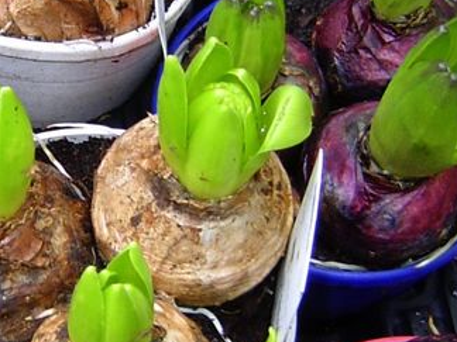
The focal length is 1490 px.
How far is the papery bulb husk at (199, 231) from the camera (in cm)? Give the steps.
Edges: (94, 182), (288, 244)
Physical span: about 6.2 cm
Span in the image = sqrt((288 - 94)^2 + (244 - 182)^2) = 204 px
Distance = focal length * physical span / span in the image = 1490 * 6.2 / 204 = 45.3 cm
